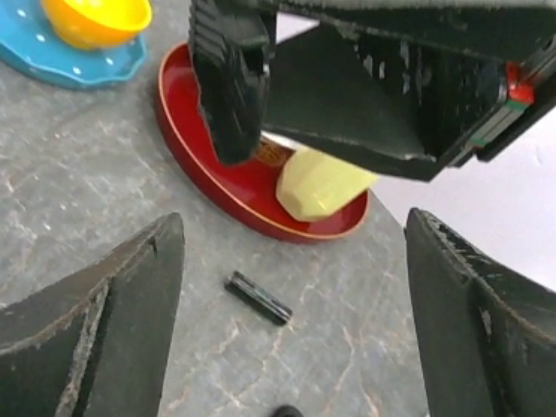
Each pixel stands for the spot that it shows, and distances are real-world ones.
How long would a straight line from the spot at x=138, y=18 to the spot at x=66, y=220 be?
approx. 23.5 cm
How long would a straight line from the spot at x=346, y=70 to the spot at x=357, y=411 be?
approx. 42.6 cm
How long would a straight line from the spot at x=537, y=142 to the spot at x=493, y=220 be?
approx. 12.1 cm
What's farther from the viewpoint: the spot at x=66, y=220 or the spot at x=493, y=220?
the spot at x=493, y=220
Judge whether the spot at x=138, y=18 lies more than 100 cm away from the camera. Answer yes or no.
no
